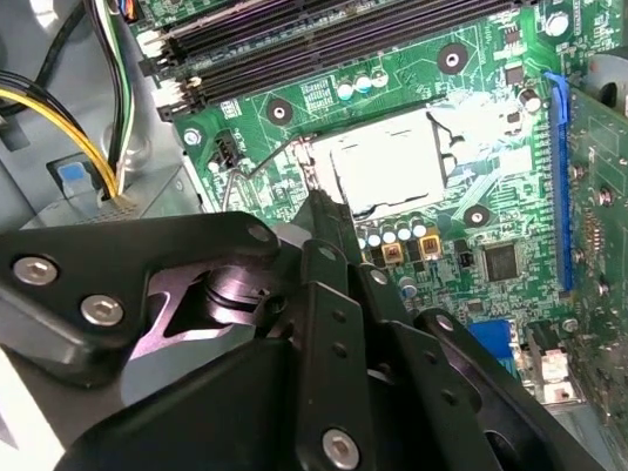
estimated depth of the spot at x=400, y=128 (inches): 8
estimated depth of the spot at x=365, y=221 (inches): 9
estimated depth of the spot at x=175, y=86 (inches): 8
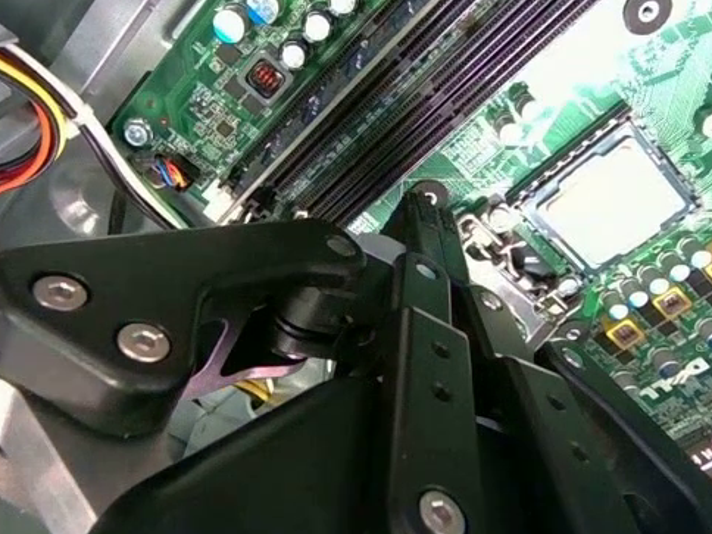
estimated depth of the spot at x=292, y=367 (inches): 4
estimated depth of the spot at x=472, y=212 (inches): 7
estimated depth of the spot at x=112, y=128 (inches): 7
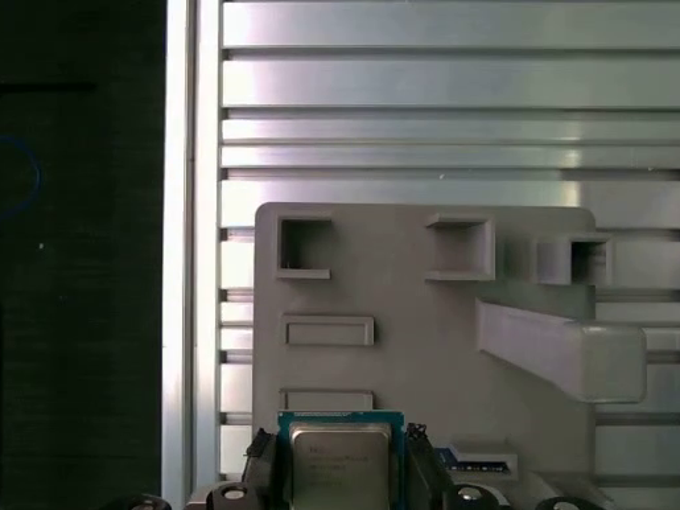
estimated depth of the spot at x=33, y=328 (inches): 45
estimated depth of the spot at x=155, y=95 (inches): 46
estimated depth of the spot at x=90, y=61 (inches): 46
